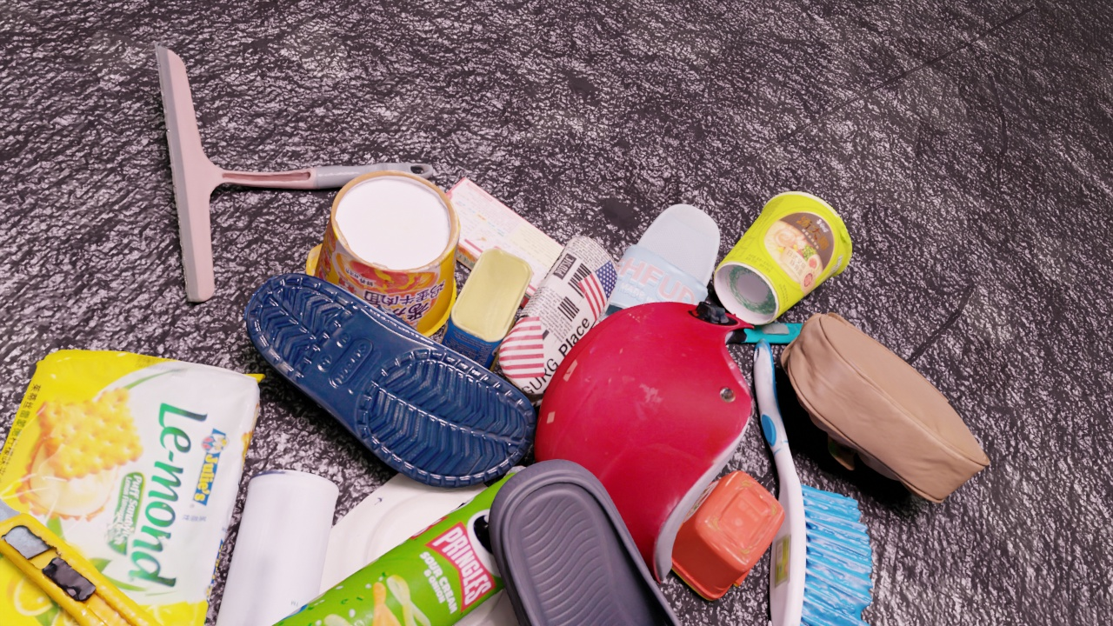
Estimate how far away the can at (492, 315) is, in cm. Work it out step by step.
Opposite edges: (514, 255), (463, 354)
Actual span across the line of sight ≈ 10.2 cm
Apparent span = √((514 − 463)² + (354 − 255)²) = 111 px
Focal length ≈ 800 px
Distance = focal length × actual span / apparent span = 800 × 10.2 / 111 = 73.5 cm
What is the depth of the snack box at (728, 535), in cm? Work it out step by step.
Opposite edges: (762, 485), (685, 583)
Actual span across the line of sight ≈ 10.7 cm
Apparent span = √((762 − 685)² + (583 − 485)²) = 125 px
Distance = focal length × actual span / apparent span = 800 × 10.7 / 125 = 68.5 cm
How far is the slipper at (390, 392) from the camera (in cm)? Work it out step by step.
Opposite edges: (247, 303), (521, 460)
Actual span across the line of sight ≈ 26.3 cm
Apparent span = √((521 − 247)² + (460 − 303)²) = 316 px
Distance = focal length × actual span / apparent span = 800 × 26.3 / 316 = 66.6 cm
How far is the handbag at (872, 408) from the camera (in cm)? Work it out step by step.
Opposite edges: (792, 340), (969, 479)
Actual span across the line of sight ≈ 21.7 cm
Apparent span = √((969 − 792)² + (479 − 340)²) = 225 px
Distance = focal length × actual span / apparent span = 800 × 21.7 / 225 = 77.2 cm
